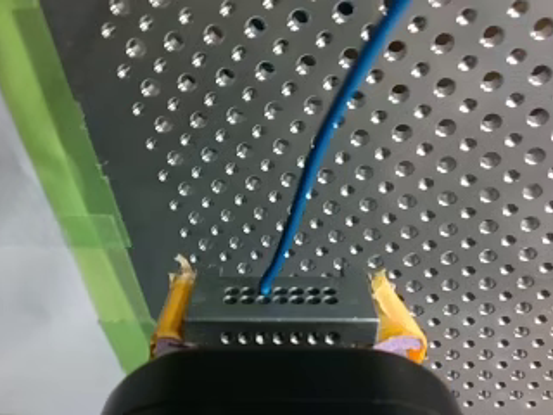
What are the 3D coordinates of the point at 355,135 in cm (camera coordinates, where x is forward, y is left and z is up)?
(26.5, -4.0, 3.6)

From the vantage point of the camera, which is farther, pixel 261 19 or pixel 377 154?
pixel 377 154

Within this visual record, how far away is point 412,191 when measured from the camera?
10.78 inches

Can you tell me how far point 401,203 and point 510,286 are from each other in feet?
0.273

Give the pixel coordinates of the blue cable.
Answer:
(325, 137)

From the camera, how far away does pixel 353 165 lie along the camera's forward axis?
270 mm

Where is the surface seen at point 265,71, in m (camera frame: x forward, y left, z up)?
(0.254, 0.005, 0.066)

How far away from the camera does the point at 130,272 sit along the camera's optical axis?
0.340 metres

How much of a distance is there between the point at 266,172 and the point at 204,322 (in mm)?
177

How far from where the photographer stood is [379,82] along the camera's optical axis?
24.4 cm

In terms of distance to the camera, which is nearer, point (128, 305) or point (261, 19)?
point (261, 19)

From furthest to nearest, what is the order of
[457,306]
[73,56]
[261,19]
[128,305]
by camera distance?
[128,305] > [457,306] > [73,56] > [261,19]

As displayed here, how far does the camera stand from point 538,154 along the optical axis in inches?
10.03

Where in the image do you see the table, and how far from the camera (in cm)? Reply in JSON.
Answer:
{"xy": [507, 215], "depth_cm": 27.3}

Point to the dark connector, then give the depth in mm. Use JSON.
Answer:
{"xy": [282, 315], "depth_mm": 110}

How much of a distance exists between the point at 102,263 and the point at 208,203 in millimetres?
92

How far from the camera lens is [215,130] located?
271 millimetres

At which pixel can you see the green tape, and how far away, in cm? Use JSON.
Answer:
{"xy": [88, 215], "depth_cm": 31.7}

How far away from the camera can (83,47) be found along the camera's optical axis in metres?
0.256

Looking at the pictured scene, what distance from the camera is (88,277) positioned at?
349 mm
